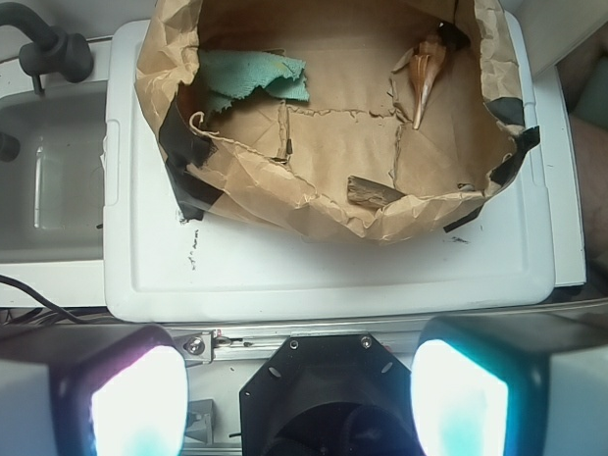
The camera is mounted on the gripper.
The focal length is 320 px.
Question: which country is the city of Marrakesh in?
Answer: Marrakesh is in Morocco.

Question: How far away from the viewer does the white sink at (36, 178) sit in inches? Digits only.
Answer: 12.8

Question: Find the distance between point (183, 330) and the camera. Give it in inches. Digits only.
Answer: 11.2

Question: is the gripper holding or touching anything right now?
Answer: nothing, it's empty

Question: For this image, determine the depth of the white plastic slab at (330, 276). Give it in inches. Digits only.
Answer: 11.3

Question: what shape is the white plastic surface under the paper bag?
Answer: rectangle with rounded corners

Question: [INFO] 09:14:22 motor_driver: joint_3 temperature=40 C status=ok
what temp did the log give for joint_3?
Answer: The log gives 40 C for joint_3.

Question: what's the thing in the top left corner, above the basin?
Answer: It's a dark grey faucet.

